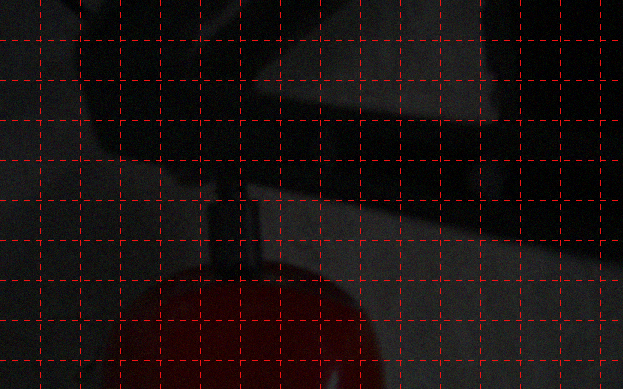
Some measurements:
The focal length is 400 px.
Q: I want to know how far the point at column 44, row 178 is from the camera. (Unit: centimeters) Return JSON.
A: {"value_cm": 13.3}
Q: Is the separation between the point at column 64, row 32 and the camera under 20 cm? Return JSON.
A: {"value": true}
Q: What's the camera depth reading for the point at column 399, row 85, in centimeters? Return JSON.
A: {"value_cm": 19.6}
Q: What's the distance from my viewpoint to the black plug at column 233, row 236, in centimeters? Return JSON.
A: {"value_cm": 7.7}
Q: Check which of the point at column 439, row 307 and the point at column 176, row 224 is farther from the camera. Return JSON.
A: {"value": "point at column 439, row 307"}
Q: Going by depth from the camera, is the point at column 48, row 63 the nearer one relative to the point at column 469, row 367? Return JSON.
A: {"value": true}
